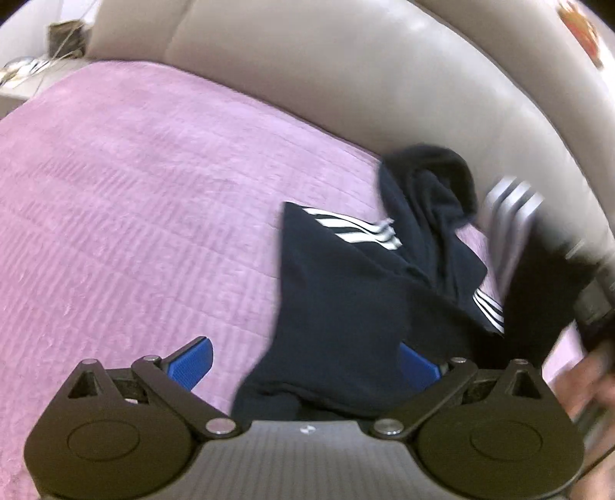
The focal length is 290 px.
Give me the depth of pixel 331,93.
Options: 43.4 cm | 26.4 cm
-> 43.4 cm
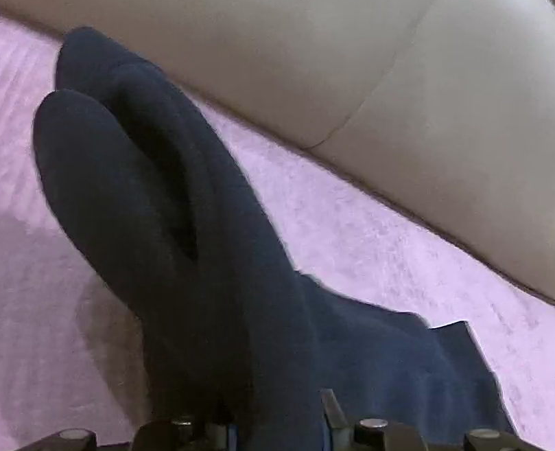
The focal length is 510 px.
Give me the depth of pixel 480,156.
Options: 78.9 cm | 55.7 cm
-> 55.7 cm
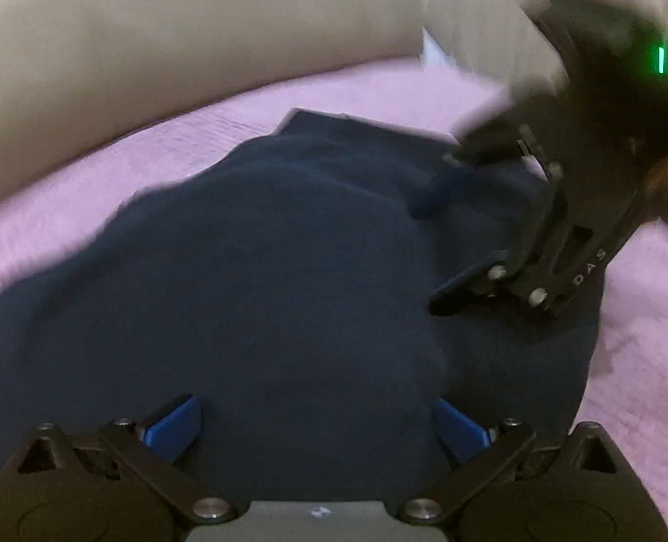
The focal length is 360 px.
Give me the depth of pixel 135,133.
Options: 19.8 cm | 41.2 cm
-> 41.2 cm
